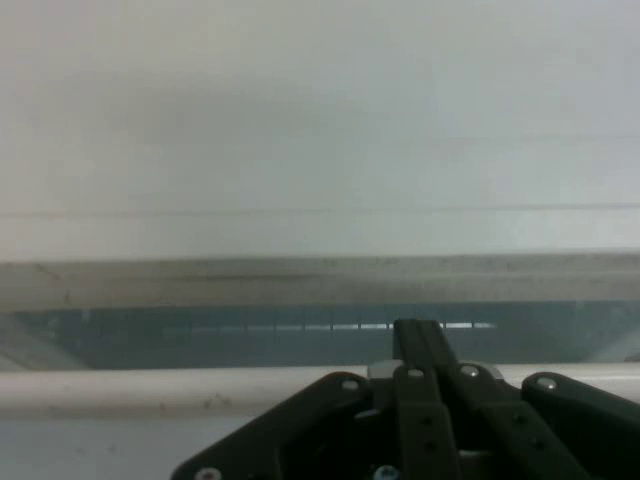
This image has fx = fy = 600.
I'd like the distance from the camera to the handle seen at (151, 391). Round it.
9 inches
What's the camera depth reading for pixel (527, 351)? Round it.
19 inches
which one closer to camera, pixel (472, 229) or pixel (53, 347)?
pixel (472, 229)
